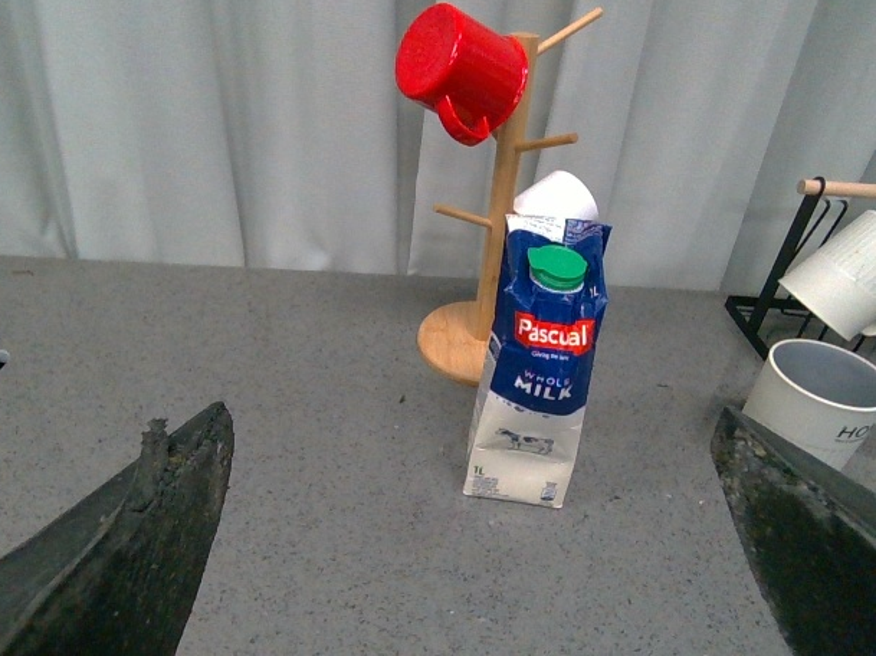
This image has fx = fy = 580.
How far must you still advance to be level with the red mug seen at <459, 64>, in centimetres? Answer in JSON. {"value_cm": 32.7}
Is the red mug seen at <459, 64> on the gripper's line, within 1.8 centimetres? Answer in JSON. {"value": false}
